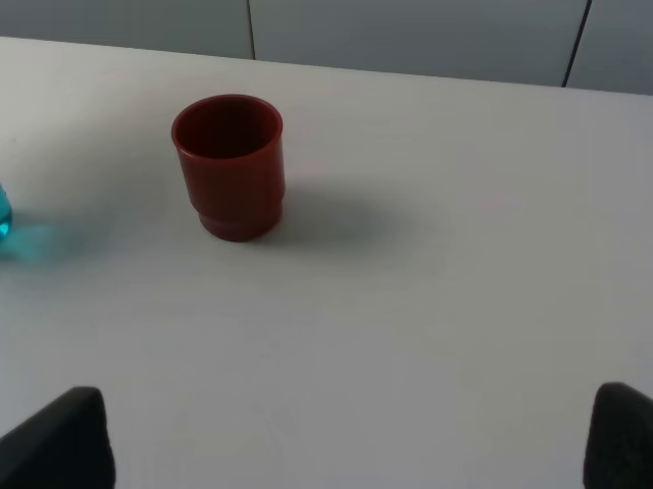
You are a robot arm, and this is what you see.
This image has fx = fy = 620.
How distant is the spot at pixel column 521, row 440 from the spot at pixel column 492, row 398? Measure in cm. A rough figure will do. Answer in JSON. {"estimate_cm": 4}
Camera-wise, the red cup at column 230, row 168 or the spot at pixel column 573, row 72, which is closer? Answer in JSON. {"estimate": "red cup at column 230, row 168"}
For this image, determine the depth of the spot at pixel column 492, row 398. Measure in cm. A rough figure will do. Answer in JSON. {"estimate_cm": 39}
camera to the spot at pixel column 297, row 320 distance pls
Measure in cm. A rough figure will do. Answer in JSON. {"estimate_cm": 42}
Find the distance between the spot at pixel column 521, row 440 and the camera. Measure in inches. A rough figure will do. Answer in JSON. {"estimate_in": 14}
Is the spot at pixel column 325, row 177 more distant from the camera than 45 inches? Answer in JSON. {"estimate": false}
